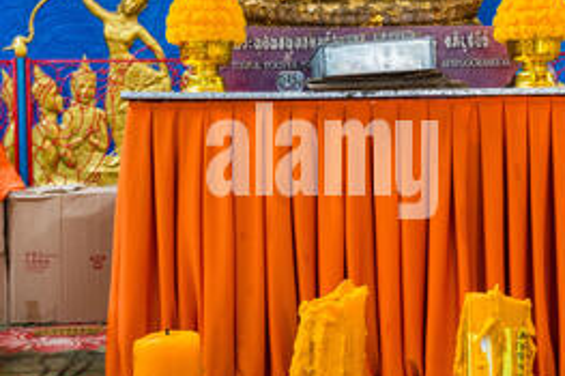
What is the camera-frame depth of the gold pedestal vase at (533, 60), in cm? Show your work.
Edge pixels: (506, 47), (560, 47)
Physical size across the line of sight ≈ 14.6 cm
Size in the image = 560 − 506 = 54 px
Focal length ≈ 870 px
Depth = focal length × physical size ÷ size in the image = 870 × 14.6 ÷ 54 = 235.2 cm
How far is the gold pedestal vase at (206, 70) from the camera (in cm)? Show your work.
Edge pixels: (179, 50), (232, 50)
Physical size across the line of sight ≈ 14.0 cm
Size in the image = 232 − 179 = 53 px
Depth = focal length × physical size ÷ size in the image = 870 × 14.0 ÷ 53 = 229.8 cm
